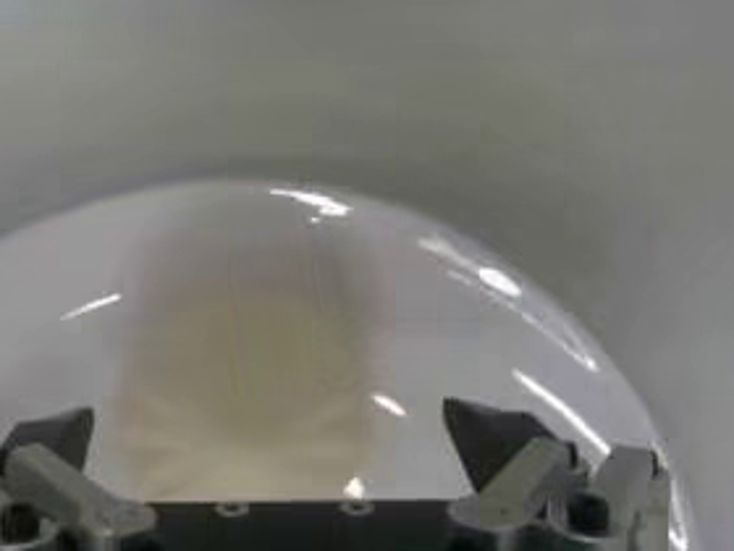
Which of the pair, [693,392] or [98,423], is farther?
[693,392]

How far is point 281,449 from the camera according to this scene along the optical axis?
11.36 inches

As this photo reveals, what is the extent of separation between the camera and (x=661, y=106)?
0.326 m

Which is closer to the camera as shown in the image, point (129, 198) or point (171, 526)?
point (171, 526)

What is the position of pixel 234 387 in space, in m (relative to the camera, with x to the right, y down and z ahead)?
(-0.044, 0.036, 0.283)

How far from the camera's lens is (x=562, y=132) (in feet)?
1.041

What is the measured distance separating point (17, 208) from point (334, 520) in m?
0.170

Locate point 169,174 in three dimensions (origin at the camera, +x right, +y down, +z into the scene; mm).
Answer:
(-67, -34, 284)

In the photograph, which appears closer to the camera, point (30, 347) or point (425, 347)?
point (30, 347)

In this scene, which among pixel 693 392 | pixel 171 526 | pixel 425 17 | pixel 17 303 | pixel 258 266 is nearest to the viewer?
pixel 171 526

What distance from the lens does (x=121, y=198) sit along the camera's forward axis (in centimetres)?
25.7

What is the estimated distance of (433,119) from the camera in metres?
0.306

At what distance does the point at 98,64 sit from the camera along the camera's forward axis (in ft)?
0.909

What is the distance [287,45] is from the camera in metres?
0.293

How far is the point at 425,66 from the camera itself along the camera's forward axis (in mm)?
305

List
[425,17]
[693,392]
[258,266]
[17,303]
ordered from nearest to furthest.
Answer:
1. [17,303]
2. [258,266]
3. [425,17]
4. [693,392]

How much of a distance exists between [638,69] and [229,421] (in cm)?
19.1

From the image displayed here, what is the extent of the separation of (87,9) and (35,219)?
73mm

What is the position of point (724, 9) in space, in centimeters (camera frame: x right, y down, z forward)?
(12.9, -9.8, 33.2)

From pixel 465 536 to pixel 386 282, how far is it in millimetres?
141

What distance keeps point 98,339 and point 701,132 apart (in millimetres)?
226

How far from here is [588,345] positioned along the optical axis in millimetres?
304

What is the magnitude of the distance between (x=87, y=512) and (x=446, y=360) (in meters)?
0.170
